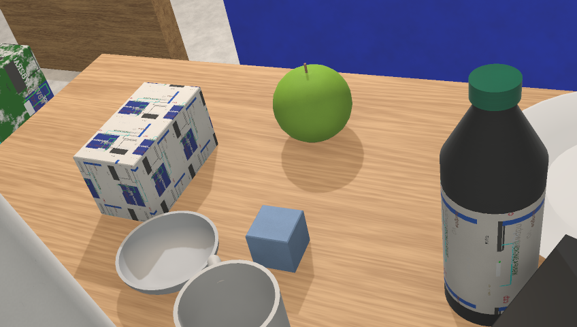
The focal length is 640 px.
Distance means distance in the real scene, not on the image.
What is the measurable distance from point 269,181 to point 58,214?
222mm

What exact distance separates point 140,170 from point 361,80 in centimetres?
29.6

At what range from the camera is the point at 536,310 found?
39.6 cm

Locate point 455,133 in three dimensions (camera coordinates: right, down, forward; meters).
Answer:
(0.105, -0.019, 0.401)

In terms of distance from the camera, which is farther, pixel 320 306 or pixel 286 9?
pixel 286 9

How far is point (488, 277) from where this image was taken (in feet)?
1.427

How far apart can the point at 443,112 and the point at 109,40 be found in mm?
1693

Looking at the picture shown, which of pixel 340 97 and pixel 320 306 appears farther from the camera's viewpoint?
pixel 340 97

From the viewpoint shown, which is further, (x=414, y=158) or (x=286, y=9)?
(x=286, y=9)

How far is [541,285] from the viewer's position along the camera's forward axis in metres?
0.409

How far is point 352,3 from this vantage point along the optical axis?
1109 mm

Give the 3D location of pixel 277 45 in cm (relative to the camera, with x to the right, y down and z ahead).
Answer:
(-2.2, -22.8, 123.6)

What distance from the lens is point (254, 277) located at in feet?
1.433

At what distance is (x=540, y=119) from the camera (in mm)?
612

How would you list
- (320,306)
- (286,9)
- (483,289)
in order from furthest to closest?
(286,9)
(320,306)
(483,289)

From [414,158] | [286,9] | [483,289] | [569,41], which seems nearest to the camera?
[483,289]

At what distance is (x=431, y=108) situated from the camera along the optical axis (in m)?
0.684

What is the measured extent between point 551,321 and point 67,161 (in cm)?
54.6

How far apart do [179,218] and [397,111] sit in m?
0.263

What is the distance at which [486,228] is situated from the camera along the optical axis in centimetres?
40.6

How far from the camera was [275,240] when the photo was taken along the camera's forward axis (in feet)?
1.712

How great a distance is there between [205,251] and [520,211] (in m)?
0.284

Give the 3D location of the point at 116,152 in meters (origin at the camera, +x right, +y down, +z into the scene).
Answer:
(-0.159, -0.010, 0.591)
